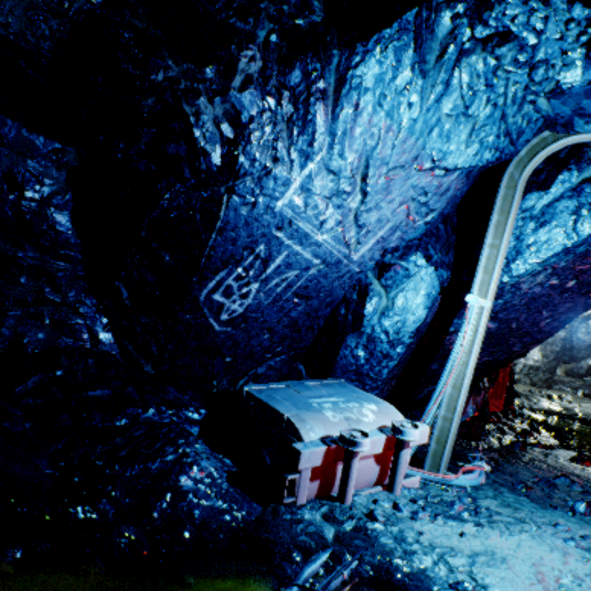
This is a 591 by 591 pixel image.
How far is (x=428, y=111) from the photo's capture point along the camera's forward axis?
14.3 feet

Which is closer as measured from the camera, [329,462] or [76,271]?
[329,462]

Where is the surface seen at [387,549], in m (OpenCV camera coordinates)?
(0.66, 1.84, 3.46)

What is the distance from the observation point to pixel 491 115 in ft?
14.8

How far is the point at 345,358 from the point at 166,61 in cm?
347

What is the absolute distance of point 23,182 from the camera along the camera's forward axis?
13.4 feet

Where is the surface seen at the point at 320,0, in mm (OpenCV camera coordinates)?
(180, -2188, 3747)

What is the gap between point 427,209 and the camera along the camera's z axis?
5176mm

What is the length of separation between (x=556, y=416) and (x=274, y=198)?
41.6 feet

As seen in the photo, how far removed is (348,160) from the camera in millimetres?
4369

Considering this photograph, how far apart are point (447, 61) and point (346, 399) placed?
315 centimetres

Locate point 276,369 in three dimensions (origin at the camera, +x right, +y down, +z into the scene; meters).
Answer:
(-0.24, 0.90, 5.83)

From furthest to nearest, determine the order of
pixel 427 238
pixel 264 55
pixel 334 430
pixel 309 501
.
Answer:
1. pixel 427 238
2. pixel 334 430
3. pixel 309 501
4. pixel 264 55

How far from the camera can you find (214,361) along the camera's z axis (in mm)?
5254

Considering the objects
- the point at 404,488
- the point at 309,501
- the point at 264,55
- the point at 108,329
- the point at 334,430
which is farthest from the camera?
the point at 108,329

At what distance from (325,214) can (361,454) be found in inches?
87.8

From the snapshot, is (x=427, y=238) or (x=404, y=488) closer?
(x=404, y=488)

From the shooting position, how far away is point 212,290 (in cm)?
465

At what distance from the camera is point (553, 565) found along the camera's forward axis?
11.8ft

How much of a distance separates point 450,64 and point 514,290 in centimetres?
257

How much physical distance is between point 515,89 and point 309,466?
3694 mm

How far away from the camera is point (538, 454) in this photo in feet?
24.7

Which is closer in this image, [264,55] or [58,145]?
[264,55]
